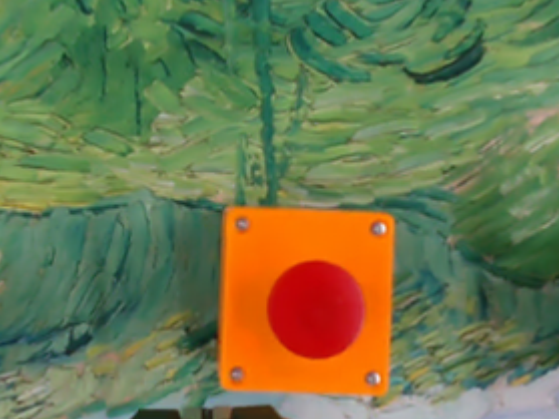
The distance from the camera to the spot at pixel (x=419, y=397) is 46.1 centimeters.
Measured from the camera, the spot at pixel (x=465, y=121) is 46.0 centimeters away.
The distance between the lens and the spot at pixel (x=301, y=337) is 36.7 centimeters.
In this image, the depth of the spot at pixel (x=477, y=143) is roughly 46.1 centimeters.
The z-distance from the camera to the spot at pixel (x=107, y=361) is 44.2 centimeters.
Looking through the camera, the spot at pixel (x=375, y=313) is about 39.0 centimeters away.
